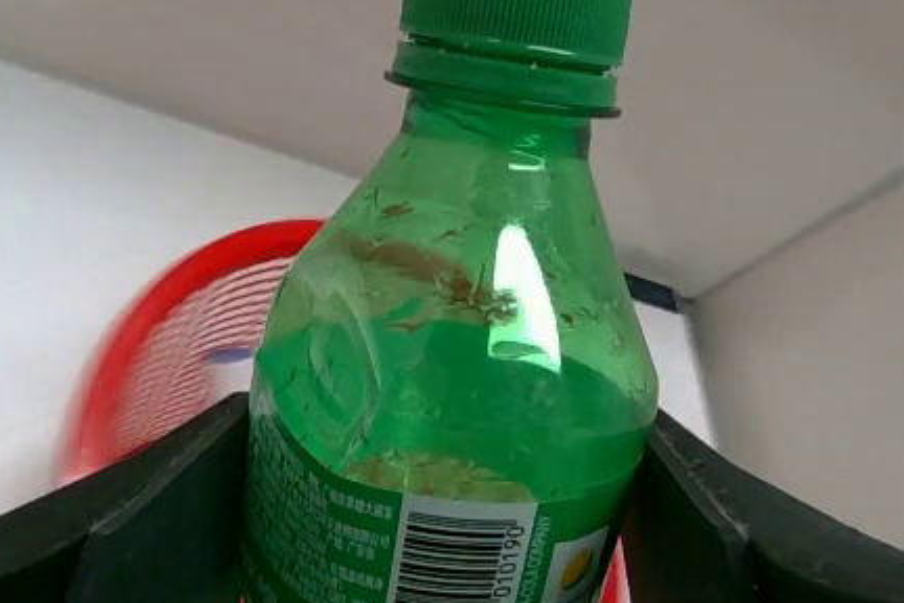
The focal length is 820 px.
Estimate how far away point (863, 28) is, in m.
0.583
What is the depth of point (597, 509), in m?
0.110
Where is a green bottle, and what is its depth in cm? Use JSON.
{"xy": [453, 396], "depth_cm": 10.1}
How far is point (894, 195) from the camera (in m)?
0.752
